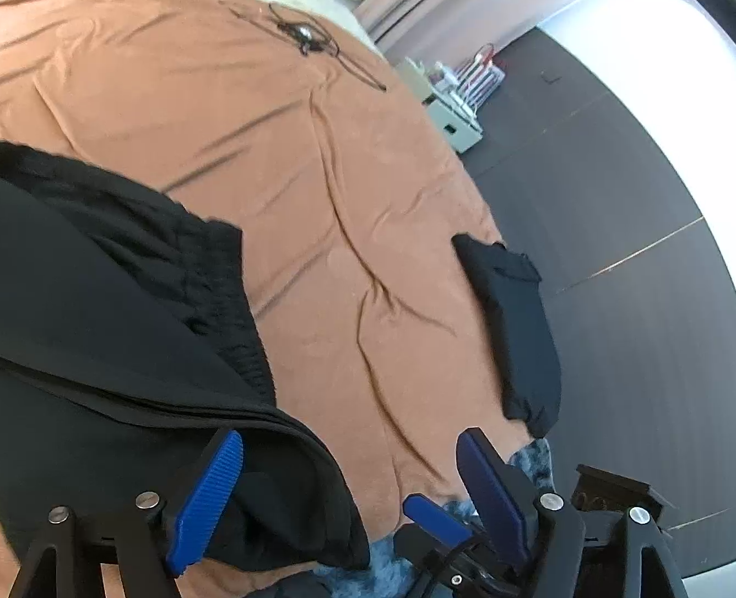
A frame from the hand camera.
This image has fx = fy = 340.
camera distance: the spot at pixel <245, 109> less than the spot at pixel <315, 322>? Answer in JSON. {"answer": false}
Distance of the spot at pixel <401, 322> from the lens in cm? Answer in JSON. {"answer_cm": 34}
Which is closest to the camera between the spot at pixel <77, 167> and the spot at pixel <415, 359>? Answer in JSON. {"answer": "spot at pixel <77, 167>"}
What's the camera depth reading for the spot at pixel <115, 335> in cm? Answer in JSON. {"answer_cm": 12}
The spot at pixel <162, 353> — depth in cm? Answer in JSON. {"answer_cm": 13}
